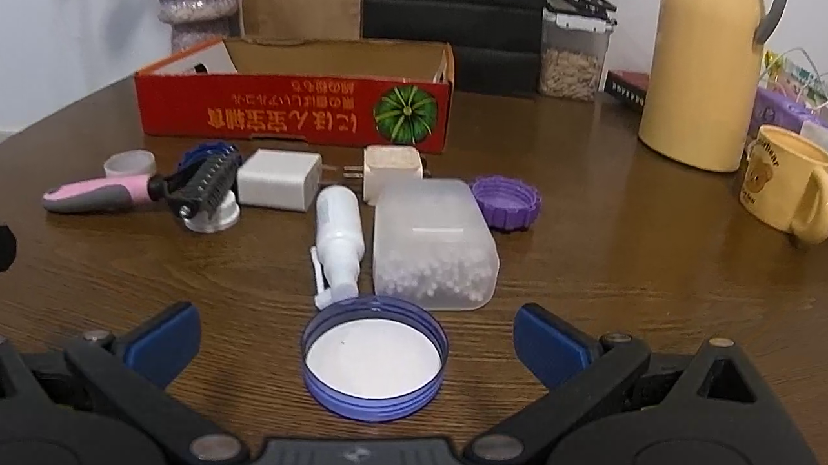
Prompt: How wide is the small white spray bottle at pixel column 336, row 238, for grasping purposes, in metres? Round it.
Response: I'd say 0.03 m.

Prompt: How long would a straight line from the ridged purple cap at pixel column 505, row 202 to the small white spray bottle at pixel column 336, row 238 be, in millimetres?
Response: About 127 mm, straight-line.

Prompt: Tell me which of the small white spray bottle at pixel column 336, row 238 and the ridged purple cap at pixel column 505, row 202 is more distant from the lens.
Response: The ridged purple cap is more distant.

